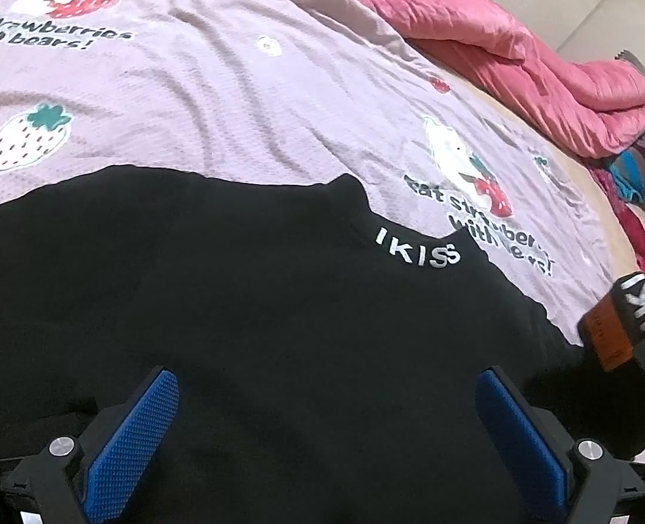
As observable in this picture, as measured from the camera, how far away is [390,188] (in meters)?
0.341

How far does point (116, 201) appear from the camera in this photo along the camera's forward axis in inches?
7.15

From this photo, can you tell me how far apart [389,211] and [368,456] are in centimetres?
21.5

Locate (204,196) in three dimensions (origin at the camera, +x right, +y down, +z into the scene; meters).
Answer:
(-0.074, -0.042, 0.220)

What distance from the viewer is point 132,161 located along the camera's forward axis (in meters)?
0.220

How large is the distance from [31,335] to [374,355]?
0.638ft

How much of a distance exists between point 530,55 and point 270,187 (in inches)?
39.46

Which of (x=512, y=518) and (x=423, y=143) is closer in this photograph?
(x=512, y=518)

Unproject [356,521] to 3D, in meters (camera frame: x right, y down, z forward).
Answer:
(0.018, 0.139, 0.159)

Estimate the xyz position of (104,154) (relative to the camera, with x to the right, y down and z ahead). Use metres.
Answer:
(-0.149, -0.075, 0.211)

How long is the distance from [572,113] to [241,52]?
1.084 metres

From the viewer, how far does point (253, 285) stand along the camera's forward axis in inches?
8.09

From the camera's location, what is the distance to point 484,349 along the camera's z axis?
27.1 cm

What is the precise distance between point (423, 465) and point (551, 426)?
0.449 feet

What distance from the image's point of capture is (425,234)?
33.4 centimetres

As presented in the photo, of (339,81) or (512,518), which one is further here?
(339,81)

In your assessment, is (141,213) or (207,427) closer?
(207,427)

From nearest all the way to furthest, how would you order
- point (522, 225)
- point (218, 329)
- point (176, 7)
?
point (218, 329) < point (176, 7) < point (522, 225)

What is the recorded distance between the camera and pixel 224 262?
0.203m

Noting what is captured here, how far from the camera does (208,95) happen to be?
0.927 feet

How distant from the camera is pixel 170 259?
186 millimetres

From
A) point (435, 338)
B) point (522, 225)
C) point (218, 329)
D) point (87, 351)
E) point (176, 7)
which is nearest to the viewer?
point (87, 351)
